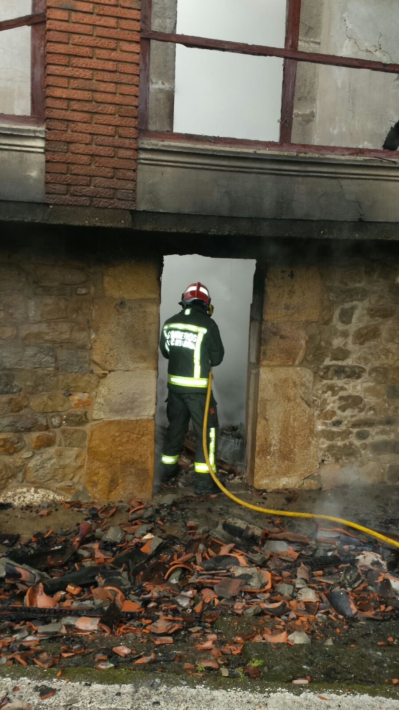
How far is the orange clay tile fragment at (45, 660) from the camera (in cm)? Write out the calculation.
Edge pixels: (38, 655), (51, 666)
Real span ≈ 9.5 cm
Span in the image = sqrt((51 - 38)^2 + (666 - 655)^2) = 17 px
Focal length ≈ 590 px
Distance from the camera = focal length * real span / span in the image = 590 * 9.5 / 17 = 329.7 cm
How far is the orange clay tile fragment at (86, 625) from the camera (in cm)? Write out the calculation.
Edge pixels: (74, 623), (98, 624)
Real span ≈ 14.9 cm
Span in the image = sqrt((98 - 74)^2 + (624 - 623)^2) = 24 px
Distance from the camera = focal length * real span / span in the image = 590 * 14.9 / 24 = 366.3 cm
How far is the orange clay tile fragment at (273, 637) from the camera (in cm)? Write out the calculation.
Edge pixels: (263, 637), (287, 637)
Real span ≈ 15.1 cm
Span in the image = 287 - 263 = 24 px
Distance from the camera = focal length * real span / span in the image = 590 * 15.1 / 24 = 371.2 cm
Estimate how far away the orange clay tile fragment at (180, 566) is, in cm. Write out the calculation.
Edge pixels: (164, 577), (192, 568)
Real span ≈ 22.7 cm
Span in the image = sqrt((192 - 164)^2 + (577 - 568)^2) = 29 px
Distance from the camera = focal length * real span / span in the image = 590 * 22.7 / 29 = 461.8 cm
